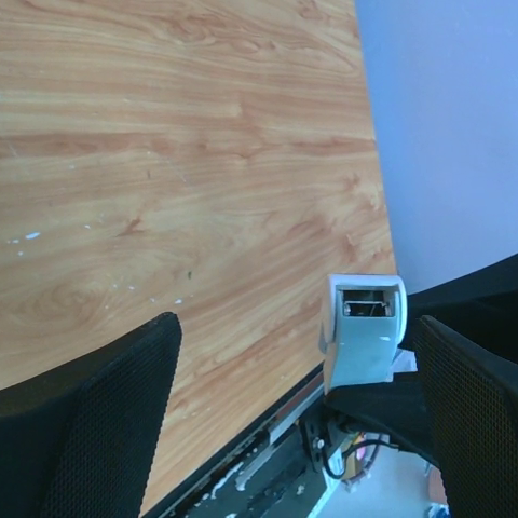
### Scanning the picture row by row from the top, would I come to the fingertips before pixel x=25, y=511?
Yes.

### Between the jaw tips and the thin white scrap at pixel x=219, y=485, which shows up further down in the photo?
The thin white scrap at pixel x=219, y=485 is further down in the photo.

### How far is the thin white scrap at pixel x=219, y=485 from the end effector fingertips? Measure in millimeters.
From the end effector fingertips to the thin white scrap at pixel x=219, y=485 it is 317 millimetres.

